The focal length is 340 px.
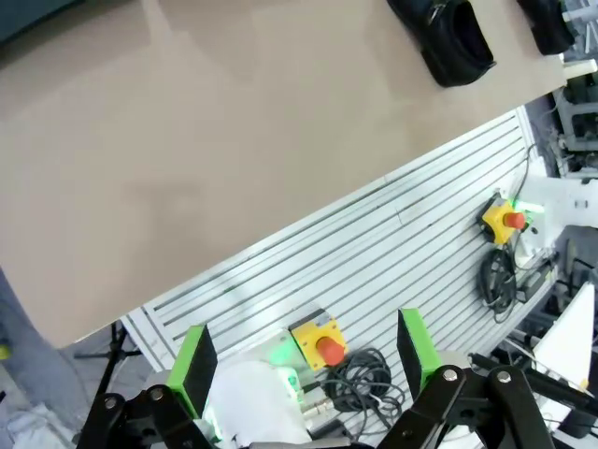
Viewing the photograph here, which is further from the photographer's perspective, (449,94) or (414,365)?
(449,94)

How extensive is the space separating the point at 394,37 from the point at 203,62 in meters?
0.286

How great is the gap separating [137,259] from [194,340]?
280mm

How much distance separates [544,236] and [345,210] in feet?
1.792

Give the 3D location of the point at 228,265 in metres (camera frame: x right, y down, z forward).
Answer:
(-0.120, 0.056, 0.545)

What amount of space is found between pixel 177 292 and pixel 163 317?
51 millimetres

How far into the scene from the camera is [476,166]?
27.57 inches

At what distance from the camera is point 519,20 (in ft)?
1.795

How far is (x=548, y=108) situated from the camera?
6.346ft

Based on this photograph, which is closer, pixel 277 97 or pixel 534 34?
pixel 277 97

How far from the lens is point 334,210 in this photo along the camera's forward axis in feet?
1.950

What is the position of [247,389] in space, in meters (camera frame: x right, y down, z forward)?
(-0.085, 0.246, 0.483)

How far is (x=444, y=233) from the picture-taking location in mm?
687

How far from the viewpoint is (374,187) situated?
615mm

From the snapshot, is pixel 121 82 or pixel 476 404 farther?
pixel 121 82

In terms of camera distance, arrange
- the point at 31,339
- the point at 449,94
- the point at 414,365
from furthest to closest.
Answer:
the point at 31,339 > the point at 449,94 > the point at 414,365

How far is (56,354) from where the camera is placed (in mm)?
1097

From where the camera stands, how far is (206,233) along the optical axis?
391mm

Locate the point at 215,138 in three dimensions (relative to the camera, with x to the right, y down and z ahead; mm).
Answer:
(-102, -108, 381)

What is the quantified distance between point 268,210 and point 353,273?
27.1 cm

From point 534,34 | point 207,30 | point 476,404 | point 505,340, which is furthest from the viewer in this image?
point 505,340

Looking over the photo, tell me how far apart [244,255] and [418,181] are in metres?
0.368

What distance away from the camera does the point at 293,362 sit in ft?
1.925
